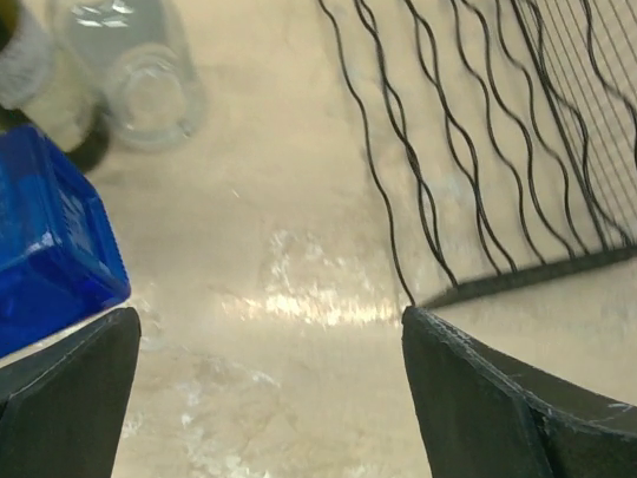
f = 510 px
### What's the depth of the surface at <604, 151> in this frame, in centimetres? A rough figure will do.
approximately 50 cm

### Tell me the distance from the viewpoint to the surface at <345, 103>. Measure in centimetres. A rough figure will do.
approximately 50 cm

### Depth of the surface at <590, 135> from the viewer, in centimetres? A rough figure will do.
approximately 50 cm

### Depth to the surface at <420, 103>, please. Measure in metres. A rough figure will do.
approximately 0.50 m

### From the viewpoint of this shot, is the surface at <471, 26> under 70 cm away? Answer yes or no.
yes

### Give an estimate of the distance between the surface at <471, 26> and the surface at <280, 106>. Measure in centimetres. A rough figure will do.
approximately 21 cm

